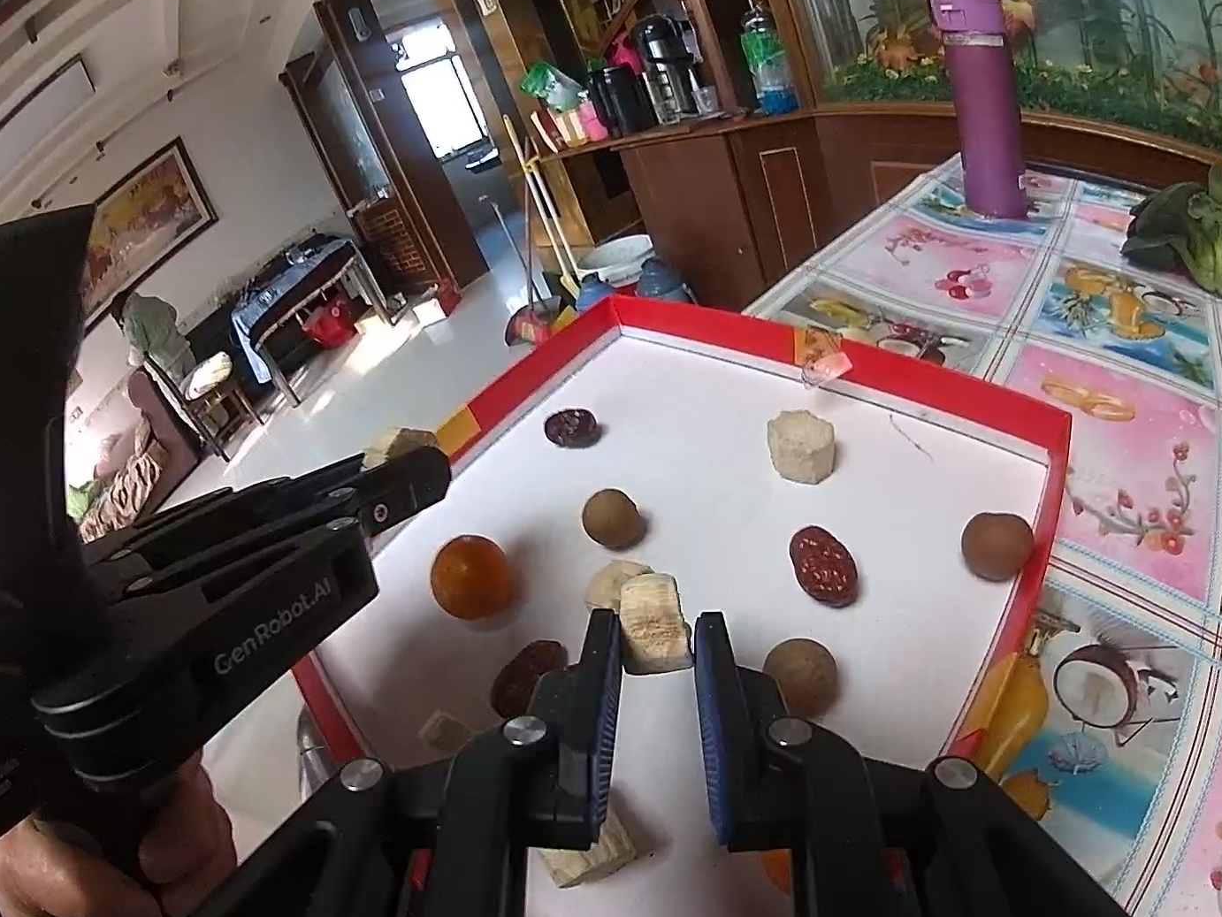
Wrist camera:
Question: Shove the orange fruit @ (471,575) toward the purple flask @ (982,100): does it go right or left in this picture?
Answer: right

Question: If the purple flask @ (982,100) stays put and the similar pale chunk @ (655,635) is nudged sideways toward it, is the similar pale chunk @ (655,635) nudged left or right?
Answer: right

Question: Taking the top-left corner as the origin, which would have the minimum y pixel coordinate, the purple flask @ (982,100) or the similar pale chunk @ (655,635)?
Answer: the purple flask

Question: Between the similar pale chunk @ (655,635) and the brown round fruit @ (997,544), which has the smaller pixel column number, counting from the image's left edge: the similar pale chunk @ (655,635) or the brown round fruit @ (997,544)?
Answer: the similar pale chunk

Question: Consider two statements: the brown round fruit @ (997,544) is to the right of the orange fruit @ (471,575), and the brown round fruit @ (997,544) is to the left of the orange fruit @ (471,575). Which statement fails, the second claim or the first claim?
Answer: the second claim

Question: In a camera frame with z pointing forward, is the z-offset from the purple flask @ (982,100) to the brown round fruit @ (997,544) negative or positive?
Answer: negative

